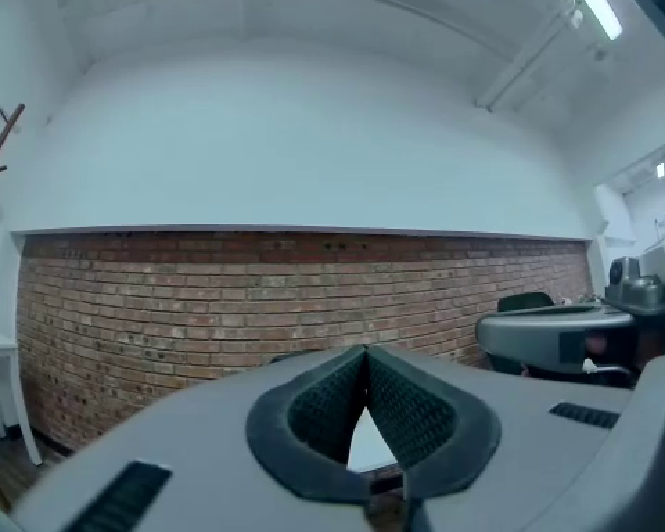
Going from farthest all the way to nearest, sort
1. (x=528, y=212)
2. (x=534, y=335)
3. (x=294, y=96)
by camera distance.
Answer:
(x=528, y=212)
(x=294, y=96)
(x=534, y=335)

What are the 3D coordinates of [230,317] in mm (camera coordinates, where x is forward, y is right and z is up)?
(934, -469, -242)

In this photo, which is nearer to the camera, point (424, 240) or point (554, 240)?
point (424, 240)

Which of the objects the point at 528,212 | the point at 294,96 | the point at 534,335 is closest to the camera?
the point at 534,335

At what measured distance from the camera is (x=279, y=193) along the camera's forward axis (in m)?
0.935

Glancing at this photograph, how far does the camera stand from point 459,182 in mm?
1138

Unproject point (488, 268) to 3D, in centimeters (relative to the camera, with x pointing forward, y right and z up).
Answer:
(119.2, 105.2, -3.4)

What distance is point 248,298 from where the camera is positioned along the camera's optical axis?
0.962m

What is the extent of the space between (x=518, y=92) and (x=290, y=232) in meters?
2.883

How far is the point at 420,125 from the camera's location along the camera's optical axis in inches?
46.37

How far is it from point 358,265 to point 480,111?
6.372 ft

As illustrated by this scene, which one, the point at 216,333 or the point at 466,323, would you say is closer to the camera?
the point at 216,333

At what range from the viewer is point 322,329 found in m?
0.984

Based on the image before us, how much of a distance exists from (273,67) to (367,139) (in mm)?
897

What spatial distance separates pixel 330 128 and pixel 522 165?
182.6 centimetres

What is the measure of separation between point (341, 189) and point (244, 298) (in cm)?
69.7

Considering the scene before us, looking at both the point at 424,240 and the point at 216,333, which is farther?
the point at 424,240

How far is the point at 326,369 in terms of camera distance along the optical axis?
8.8 cm

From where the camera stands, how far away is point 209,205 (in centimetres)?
87.5

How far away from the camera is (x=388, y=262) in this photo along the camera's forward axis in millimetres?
1093

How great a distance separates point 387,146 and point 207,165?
990mm

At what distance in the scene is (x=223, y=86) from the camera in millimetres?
1002

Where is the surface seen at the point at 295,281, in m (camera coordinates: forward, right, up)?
(1.006, -0.175, -0.077)
